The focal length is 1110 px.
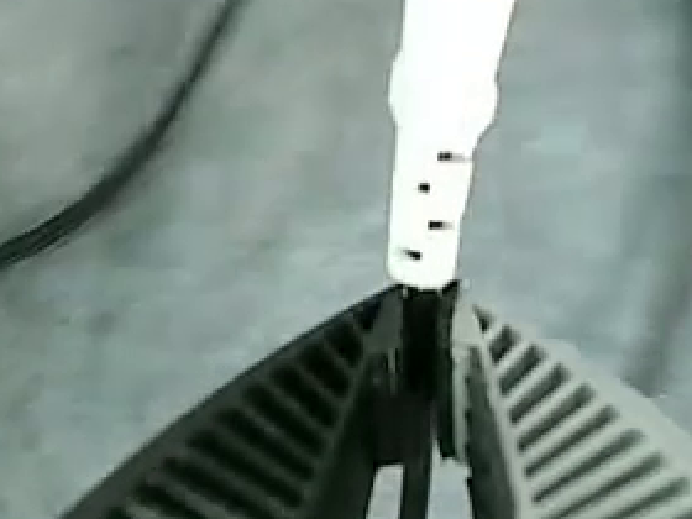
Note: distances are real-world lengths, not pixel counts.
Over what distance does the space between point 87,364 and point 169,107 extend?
58 millimetres

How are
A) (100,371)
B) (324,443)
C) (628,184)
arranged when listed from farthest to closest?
(100,371)
(628,184)
(324,443)

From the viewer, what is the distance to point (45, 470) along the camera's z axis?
251 mm

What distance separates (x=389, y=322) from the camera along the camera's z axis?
127 mm

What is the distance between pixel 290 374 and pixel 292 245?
4.14 inches

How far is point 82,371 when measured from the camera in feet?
0.794

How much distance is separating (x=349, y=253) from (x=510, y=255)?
3.1 centimetres

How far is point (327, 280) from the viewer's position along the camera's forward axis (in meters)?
0.220

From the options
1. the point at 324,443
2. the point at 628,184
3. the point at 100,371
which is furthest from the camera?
the point at 100,371

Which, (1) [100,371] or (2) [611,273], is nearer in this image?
(2) [611,273]

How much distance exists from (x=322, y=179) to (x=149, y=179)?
36 millimetres

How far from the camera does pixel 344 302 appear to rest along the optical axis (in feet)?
0.724

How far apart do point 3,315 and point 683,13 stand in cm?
15.1

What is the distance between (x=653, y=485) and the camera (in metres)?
0.096

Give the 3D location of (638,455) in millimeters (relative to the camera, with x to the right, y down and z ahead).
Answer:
(26, 18, 100)

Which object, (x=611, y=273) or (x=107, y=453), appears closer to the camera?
(x=611, y=273)

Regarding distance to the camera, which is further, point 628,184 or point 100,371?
point 100,371

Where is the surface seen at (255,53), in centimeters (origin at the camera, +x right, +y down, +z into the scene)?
(-1.7, -3.9, 21.2)

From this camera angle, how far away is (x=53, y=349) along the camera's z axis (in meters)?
0.243

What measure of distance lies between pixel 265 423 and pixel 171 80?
125 mm

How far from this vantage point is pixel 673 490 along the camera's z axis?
0.095 metres

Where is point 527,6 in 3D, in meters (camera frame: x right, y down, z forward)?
(0.032, -0.045, 0.194)

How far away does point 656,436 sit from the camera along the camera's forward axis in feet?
0.336
